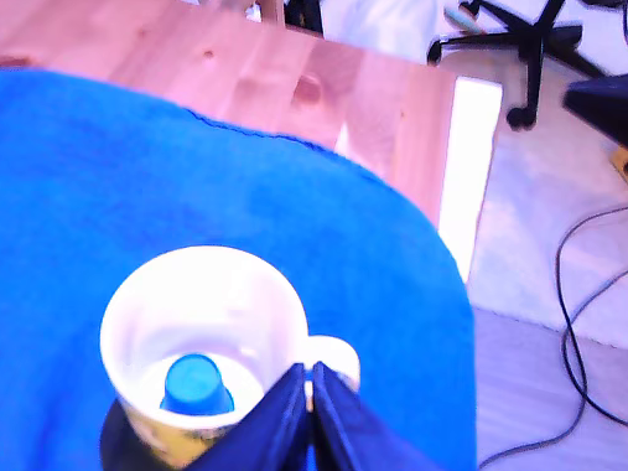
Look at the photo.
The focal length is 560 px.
> How far into the scene is point (x=603, y=217), counting from the camera? In feet, please. Answer in a sentence.
It's about 5.0 ft away.
> I'm wondering how far point (x=496, y=76) is from point (x=571, y=254). In feet, please. Tell me briefly.
Best guess: 2.3 ft.
> Quick check: how far is point (x=40, y=144) from point (x=100, y=305)? In feet, please. Answer in a sentence.
My estimate is 0.4 ft.
> Which would the camera see as farther away: point (x=496, y=257) or point (x=40, y=144)? Answer in a sentence.
The farther one is point (x=496, y=257).
> Work out how far point (x=496, y=76) is from the camera's viewpoint. In feet, please. Tell me briefly.
Looks like 6.0 ft.
